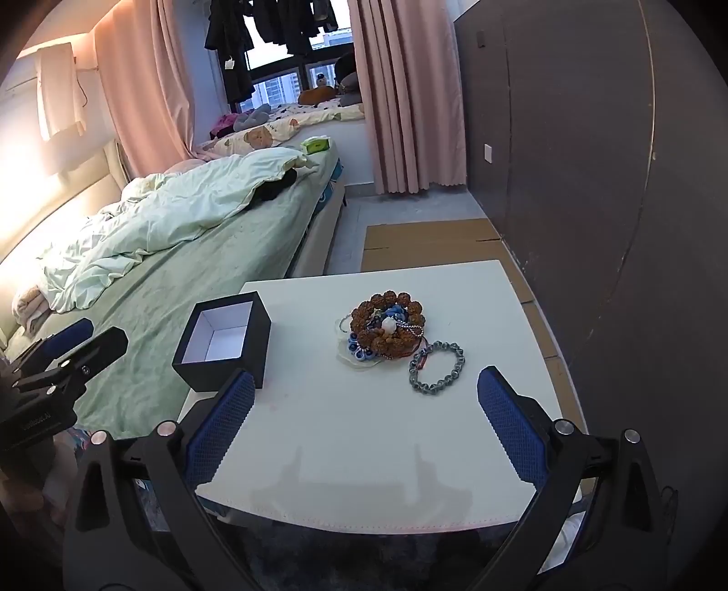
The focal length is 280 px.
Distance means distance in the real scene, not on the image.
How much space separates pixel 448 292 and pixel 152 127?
95.79 inches

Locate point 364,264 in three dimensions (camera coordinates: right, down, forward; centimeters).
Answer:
(-0.3, -12.4, 126.9)

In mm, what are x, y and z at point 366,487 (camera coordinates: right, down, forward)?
(2, 178, 208)

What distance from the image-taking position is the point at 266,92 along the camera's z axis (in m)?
2.15

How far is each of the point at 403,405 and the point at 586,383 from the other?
68.2cm

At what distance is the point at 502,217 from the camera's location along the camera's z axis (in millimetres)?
1216

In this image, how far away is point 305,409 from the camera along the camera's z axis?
11.13 inches

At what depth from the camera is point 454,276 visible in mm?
410

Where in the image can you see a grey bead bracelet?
(436,365)

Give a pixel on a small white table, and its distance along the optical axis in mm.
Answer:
(364,432), 254 mm

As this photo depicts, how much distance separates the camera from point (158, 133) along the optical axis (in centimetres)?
147.3

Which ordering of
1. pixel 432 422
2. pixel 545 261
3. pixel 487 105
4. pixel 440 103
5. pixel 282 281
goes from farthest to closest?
pixel 440 103 > pixel 487 105 > pixel 545 261 > pixel 282 281 > pixel 432 422

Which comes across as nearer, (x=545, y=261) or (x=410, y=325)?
(x=410, y=325)

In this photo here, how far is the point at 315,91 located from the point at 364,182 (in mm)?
1063

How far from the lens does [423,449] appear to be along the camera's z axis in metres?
0.23

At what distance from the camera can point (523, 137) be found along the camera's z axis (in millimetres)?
816

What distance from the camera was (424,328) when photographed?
346 mm

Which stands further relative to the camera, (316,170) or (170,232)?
(316,170)

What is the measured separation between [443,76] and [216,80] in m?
2.24
